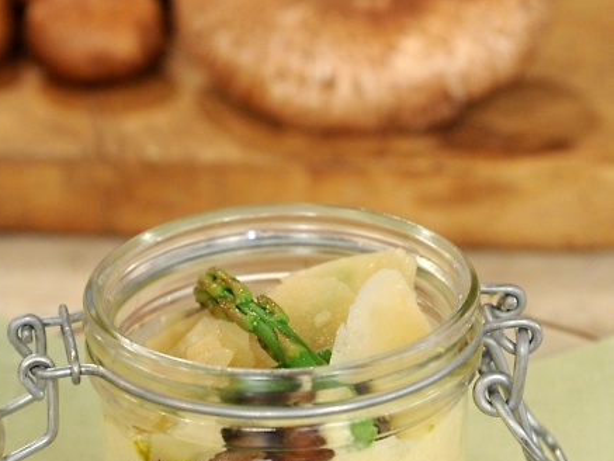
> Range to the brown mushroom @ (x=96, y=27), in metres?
0.668 m.
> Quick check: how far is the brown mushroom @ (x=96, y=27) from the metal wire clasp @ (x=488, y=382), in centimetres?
About 33.6 cm apart.
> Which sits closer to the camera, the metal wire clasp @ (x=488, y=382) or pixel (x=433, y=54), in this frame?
That's the metal wire clasp @ (x=488, y=382).
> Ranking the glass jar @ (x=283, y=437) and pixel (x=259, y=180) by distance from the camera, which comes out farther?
That's pixel (x=259, y=180).
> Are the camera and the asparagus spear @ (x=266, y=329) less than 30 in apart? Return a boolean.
True
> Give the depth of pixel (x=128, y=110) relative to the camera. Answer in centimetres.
Depth: 68.3 cm.
